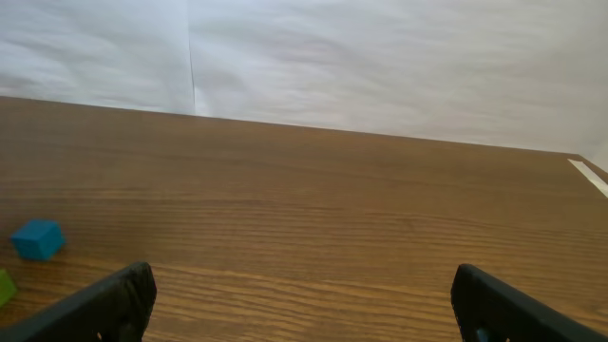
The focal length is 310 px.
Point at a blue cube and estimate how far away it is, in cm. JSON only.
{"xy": [38, 238], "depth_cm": 29.1}
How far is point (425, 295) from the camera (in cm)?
30.5
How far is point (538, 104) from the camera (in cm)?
60.1
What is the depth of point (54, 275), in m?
0.287
